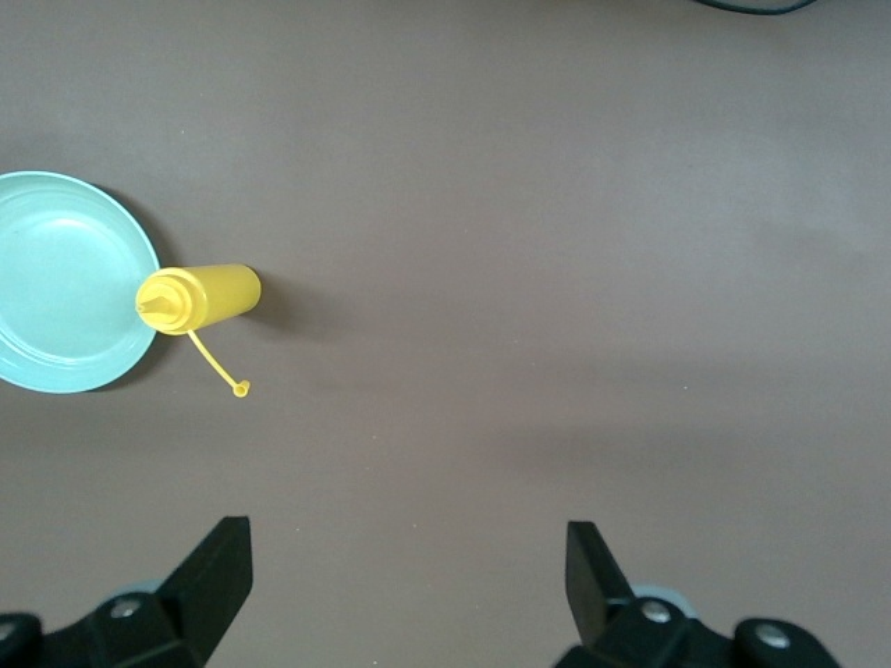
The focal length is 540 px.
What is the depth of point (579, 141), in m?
0.504
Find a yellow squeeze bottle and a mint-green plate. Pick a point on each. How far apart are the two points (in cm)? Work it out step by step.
Yellow squeeze bottle: pixel (181, 299), depth ≈ 36.5 cm
Mint-green plate: pixel (78, 258), depth ≈ 49.2 cm
Difference in the image plane ≈ 16.7 cm
Depth difference = 49.2 - 36.5 = 12.7 cm
Total distance = √(difference in the image plane² + depth difference²) = √(16.7² + 12.7²) = 21.0 cm
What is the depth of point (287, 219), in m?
0.502
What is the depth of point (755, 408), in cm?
56.1
